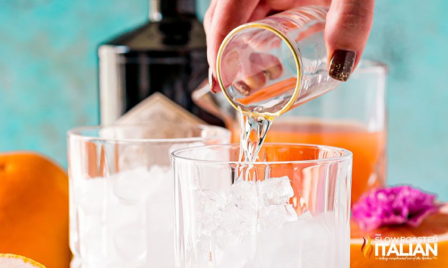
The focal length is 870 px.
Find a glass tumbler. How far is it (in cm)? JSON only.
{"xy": [345, 124], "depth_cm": 57.5}
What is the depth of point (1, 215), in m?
0.450
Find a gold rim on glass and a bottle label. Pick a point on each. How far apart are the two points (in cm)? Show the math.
Gold rim on glass: at (297, 66), depth ~ 37.6 cm
Bottle label: at (160, 113), depth ~ 57.7 cm
Gap in the image plane ~ 7.5 cm
Depth gap = 57.7 - 37.6 = 20.1 cm
Straight-line distance = sqrt(gap in the image plane**2 + depth gap**2) = sqrt(7.5**2 + 20.1**2) = 21.5 cm
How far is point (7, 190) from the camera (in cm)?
46.5
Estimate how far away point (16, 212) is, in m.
0.456
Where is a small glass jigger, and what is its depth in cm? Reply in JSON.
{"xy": [276, 62], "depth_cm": 41.6}
